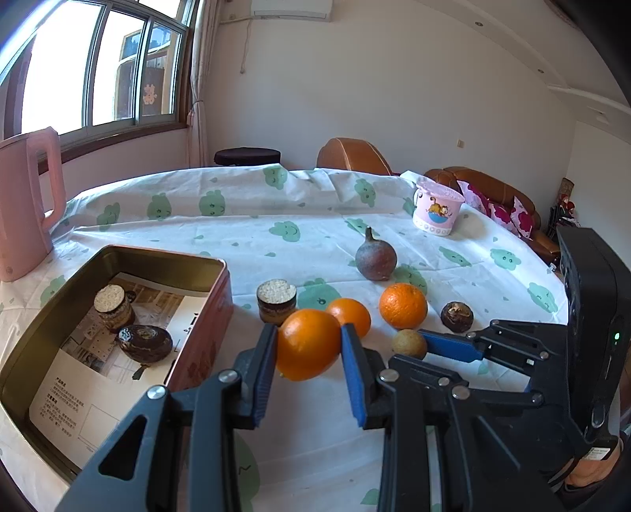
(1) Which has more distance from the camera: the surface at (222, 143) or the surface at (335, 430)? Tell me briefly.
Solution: The surface at (222, 143), I'd say.
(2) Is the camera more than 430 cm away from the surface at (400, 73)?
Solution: nope
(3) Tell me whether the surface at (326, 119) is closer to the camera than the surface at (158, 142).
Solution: nope
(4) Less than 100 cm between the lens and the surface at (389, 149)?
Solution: nope
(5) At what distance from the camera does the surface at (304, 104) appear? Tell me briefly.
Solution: That's 199 cm.
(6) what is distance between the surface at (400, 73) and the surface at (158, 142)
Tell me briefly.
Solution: My estimate is 239 cm.
